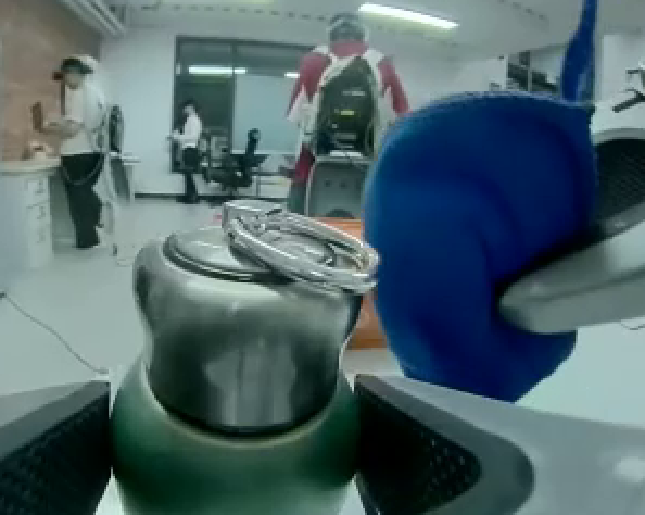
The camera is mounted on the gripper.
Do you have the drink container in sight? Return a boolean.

True

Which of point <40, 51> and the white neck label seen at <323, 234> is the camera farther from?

No white neck label in view.

